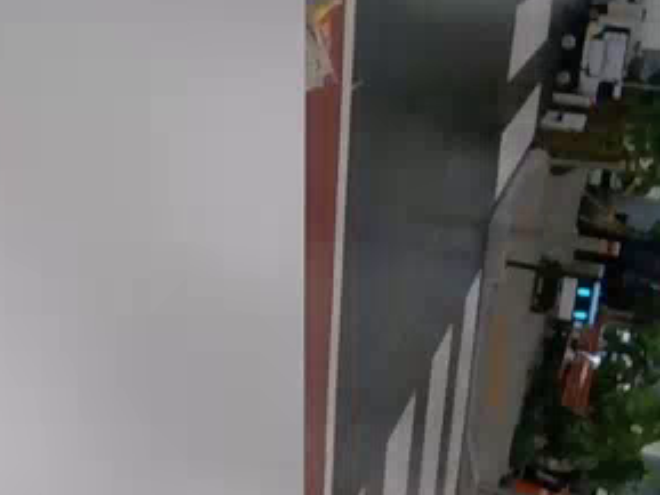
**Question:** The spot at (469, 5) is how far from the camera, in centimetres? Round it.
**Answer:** 499 cm

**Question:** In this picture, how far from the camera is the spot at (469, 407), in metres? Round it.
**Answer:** 7.54 m

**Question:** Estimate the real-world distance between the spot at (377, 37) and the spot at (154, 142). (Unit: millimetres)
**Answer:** 3286 mm

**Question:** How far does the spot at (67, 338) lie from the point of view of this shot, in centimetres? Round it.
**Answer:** 37 cm

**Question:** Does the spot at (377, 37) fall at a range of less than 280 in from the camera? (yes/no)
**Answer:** yes

